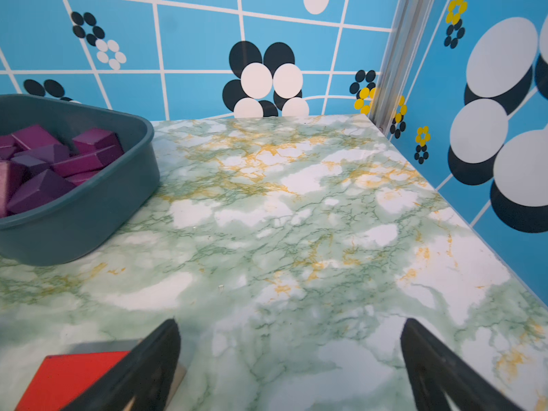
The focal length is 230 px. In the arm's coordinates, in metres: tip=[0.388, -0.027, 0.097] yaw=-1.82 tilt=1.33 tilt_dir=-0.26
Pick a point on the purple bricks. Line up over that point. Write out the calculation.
Purple bricks: at (39, 192)
Going straight down, the gripper lands at: (277, 389)
Error right in the image ≈ -0.205 m
Error up in the image ≈ 0.109 m
Image right, in the arm's axes = (cos(yaw), sin(yaw)) = (cos(-1.82), sin(-1.82)) = (-0.247, -0.969)
Image up, in the arm's axes = (-sin(yaw), cos(yaw)) = (0.969, -0.247)
Move = error right · image right + error up · image up = -0.205 · (-0.247, -0.969) + 0.109 · (0.969, -0.247) = (0.156, 0.172) m
Goal = tip + move = (0.388, -0.027) + (0.156, 0.172) = (0.544, 0.145) m
Distance to move = √(0.156² + 0.172²) = 0.232 m
Lined up before the move (within 0.02 m)? 0.232 ≥ 0.02, so no
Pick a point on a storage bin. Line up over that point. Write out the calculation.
Storage bin: at (85, 228)
Going straight down, the gripper lands at: (277, 389)
Error right in the image ≈ -0.163 m
Error up in the image ≈ 0.089 m
Image right, in the arm's axes = (cos(yaw), sin(yaw)) = (cos(-1.82), sin(-1.82)) = (-0.247, -0.969)
Image up, in the arm's axes = (-sin(yaw), cos(yaw)) = (0.969, -0.247)
Move = error right · image right + error up · image up = -0.163 · (-0.247, -0.969) + 0.089 · (0.969, -0.247) = (0.127, 0.136) m
Goal = tip + move = (0.388, -0.027) + (0.127, 0.136) = (0.515, 0.109) m
Distance to move = √(0.127² + 0.136²) = 0.186 m
Lined up before the move (within 0.02 m)? 0.186 ≥ 0.02, so no
